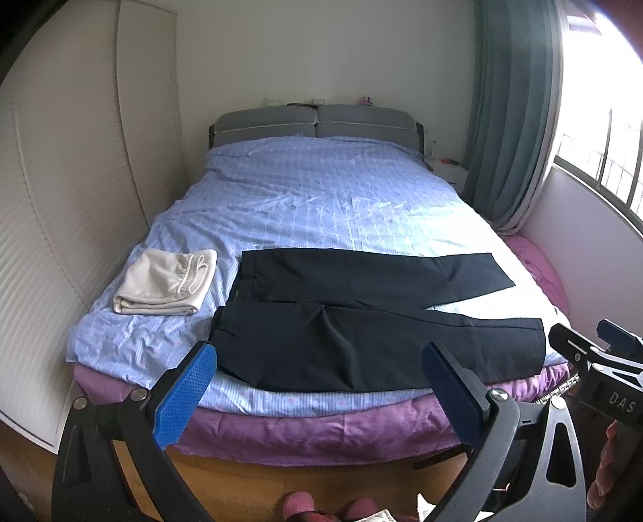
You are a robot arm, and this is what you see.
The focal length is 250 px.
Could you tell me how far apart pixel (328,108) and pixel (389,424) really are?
2.13 metres.
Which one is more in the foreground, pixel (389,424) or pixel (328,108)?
Pixel (389,424).
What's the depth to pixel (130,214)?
1.37 metres.
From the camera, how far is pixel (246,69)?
1.58 metres.
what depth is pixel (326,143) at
1.63 metres.
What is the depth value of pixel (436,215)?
1.01 metres.
